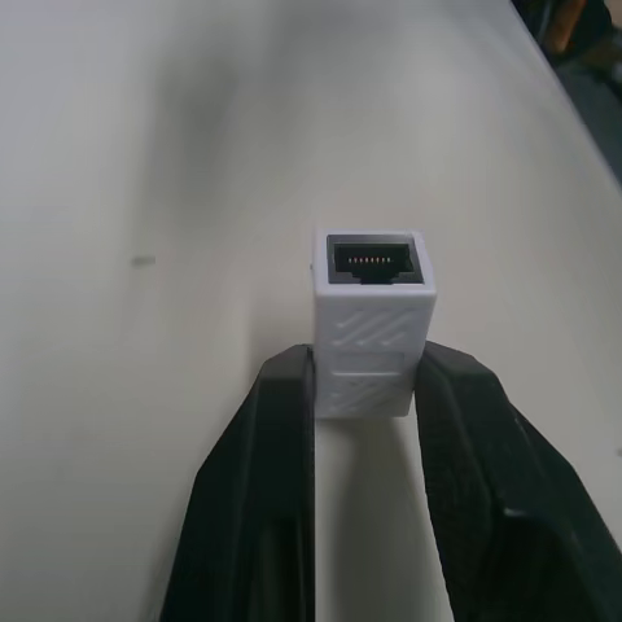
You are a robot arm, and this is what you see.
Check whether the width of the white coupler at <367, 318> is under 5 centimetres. yep
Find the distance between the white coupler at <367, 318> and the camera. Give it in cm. 8.5 centimetres
